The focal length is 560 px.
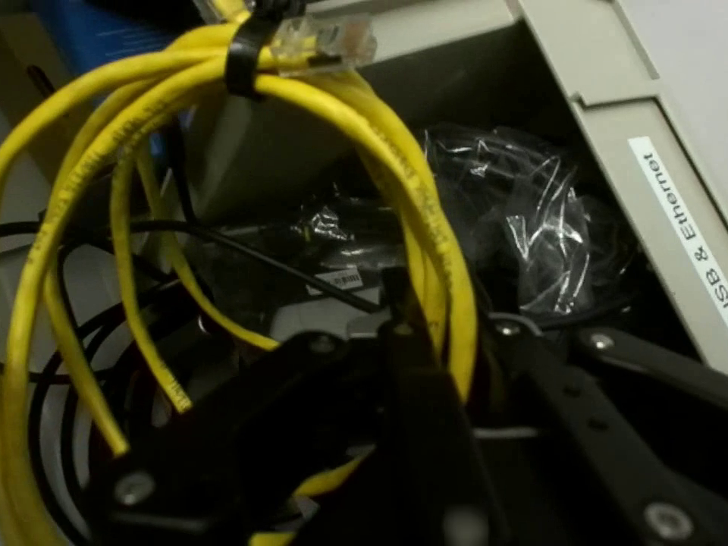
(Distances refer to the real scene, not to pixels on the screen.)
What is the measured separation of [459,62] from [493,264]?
0.257 ft

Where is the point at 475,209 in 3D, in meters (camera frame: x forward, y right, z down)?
(0.232, 0.046, -0.026)

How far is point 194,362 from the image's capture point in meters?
0.292

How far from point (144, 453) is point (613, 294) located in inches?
7.10

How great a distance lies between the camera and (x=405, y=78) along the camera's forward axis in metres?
0.204

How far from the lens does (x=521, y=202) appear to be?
0.732 feet

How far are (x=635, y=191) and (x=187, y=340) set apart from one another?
219 millimetres

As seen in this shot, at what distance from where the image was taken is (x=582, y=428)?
8.6 centimetres

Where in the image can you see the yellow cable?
(71, 182)

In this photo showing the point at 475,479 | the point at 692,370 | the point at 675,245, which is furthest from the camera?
the point at 675,245

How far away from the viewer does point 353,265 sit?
0.267 meters

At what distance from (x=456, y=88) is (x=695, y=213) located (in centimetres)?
9.8

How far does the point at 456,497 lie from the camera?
0.070 meters

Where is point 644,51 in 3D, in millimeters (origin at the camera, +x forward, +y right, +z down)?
(219, 107, -85)

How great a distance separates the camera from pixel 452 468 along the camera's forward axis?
0.076 metres

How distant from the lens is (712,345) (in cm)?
18.1

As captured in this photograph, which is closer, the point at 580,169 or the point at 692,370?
the point at 692,370

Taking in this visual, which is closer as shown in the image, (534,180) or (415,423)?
(415,423)
